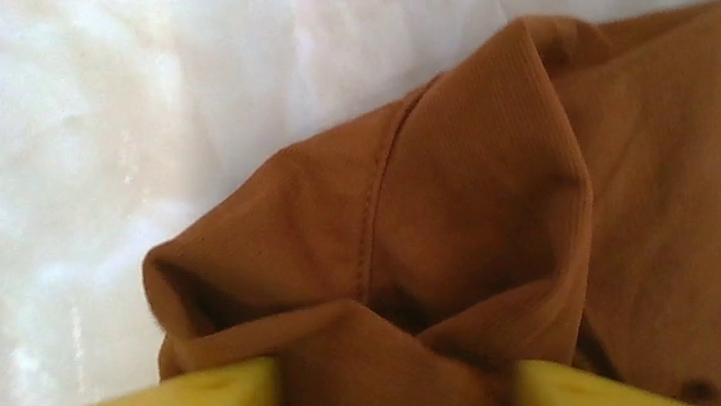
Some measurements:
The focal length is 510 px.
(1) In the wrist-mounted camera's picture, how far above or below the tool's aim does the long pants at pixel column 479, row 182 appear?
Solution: 0.030 m up
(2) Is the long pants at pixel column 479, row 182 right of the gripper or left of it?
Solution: right
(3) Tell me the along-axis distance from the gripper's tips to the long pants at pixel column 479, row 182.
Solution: 0.024 m
